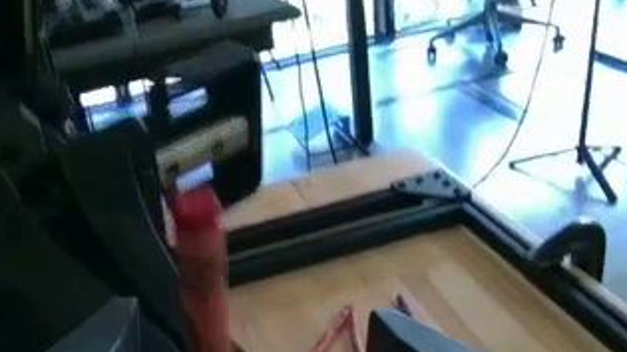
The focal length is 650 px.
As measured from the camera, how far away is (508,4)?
3512mm

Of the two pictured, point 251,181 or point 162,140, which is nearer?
point 162,140

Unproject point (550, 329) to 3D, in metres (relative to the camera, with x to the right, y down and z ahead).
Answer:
(0.180, 0.120, 0.526)

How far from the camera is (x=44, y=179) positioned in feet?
0.550

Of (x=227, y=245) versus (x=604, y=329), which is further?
(x=227, y=245)

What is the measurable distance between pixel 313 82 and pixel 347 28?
2.506 ft

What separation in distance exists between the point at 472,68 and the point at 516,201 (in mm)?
1294

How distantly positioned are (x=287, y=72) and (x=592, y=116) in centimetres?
140.8

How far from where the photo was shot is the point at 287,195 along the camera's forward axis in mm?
739

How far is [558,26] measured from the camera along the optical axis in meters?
3.499

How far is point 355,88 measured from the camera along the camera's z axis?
2.706m

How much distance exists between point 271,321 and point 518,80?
2951 millimetres

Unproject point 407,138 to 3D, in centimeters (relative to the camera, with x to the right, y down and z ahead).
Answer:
(38.4, -15.6, 286.5)

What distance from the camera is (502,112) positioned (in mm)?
2985

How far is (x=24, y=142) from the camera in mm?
169

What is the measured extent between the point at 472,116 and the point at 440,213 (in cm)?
242.2

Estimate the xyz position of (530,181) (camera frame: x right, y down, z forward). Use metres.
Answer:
(0.766, 0.028, 2.476)

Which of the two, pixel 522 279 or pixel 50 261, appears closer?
pixel 50 261

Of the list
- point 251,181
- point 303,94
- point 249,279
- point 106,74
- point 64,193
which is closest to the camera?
point 64,193

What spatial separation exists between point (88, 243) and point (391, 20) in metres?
3.680

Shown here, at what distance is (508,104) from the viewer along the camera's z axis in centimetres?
306.1

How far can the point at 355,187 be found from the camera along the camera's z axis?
741 mm

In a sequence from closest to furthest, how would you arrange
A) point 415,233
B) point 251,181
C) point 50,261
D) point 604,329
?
point 50,261
point 251,181
point 604,329
point 415,233
